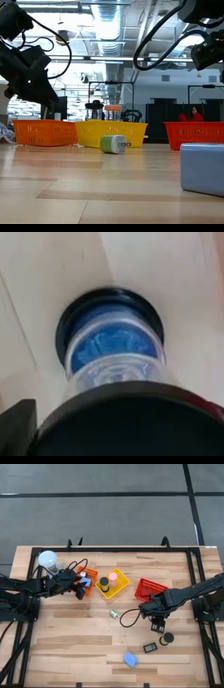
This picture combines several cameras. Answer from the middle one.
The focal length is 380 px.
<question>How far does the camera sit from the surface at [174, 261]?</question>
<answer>159mm</answer>
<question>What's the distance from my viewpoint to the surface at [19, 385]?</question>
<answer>173mm</answer>
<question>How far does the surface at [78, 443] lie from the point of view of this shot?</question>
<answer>69mm</answer>
